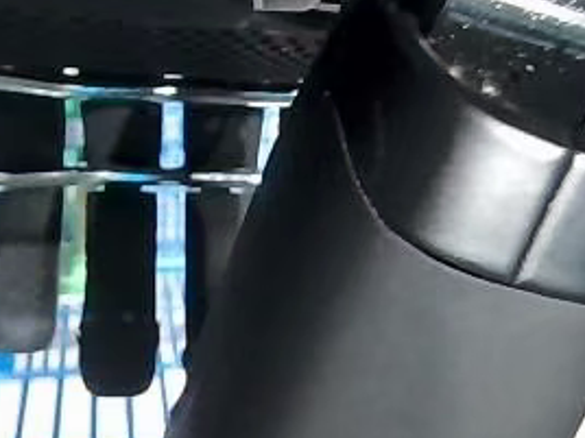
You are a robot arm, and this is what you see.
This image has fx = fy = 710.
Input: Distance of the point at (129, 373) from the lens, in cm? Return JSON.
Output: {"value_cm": 14.3}
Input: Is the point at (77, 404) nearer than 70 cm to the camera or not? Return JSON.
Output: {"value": true}
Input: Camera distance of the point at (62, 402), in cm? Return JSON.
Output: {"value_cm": 31.1}
